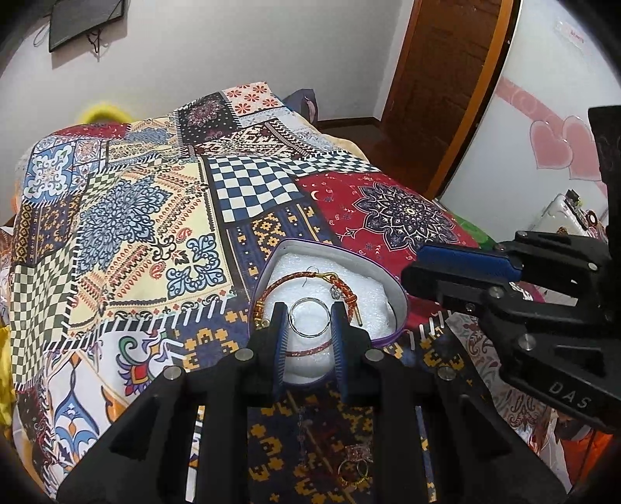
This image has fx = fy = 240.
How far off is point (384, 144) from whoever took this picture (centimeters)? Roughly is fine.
The depth is 174 cm.
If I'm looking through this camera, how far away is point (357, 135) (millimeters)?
About 1756 mm from the camera.
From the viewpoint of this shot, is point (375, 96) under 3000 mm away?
Yes.
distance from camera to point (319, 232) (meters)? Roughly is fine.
Roughly 0.21 m from the viewpoint.
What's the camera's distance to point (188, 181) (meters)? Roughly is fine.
The depth is 0.23 m.
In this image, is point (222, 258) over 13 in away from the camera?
No.
